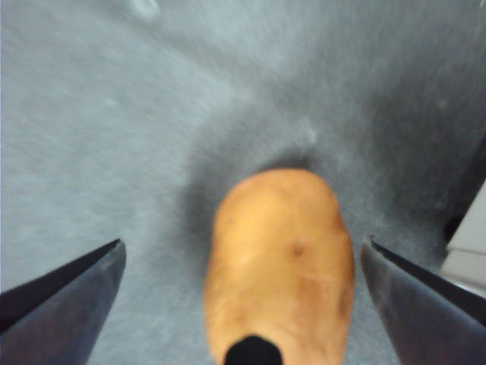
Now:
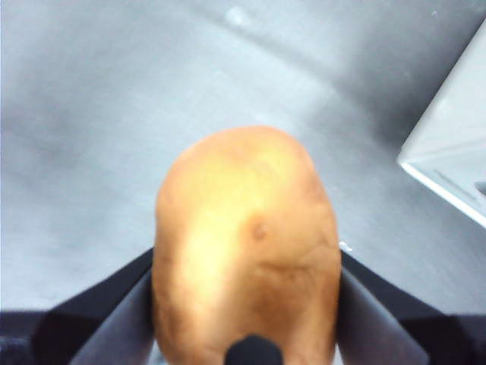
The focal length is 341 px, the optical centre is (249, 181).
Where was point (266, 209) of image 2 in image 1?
moved
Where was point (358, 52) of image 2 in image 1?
[351, 53]
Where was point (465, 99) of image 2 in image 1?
out of view
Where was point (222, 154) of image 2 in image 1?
moved
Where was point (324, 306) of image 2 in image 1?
moved
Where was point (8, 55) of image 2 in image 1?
out of view
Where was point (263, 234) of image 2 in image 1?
moved
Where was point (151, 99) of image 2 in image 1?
out of view
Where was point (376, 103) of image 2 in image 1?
[386, 142]
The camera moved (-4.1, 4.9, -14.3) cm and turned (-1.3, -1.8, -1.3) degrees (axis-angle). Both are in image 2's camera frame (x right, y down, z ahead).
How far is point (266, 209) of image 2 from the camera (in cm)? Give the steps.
Same point in image 1: it moved, so can't triangulate
Depth ≈ 8.7 cm
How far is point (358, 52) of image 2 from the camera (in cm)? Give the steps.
Same point in image 1: (351, 53)
Lens distortion: small
Corrected for the turn = (351, 53) rotated by (1.3, 1.8, 1.3) degrees = (367, 45)
Parallax in x = 367 - 358 = 9 px, too small to triangulate
Depth ≈ 32.2 cm
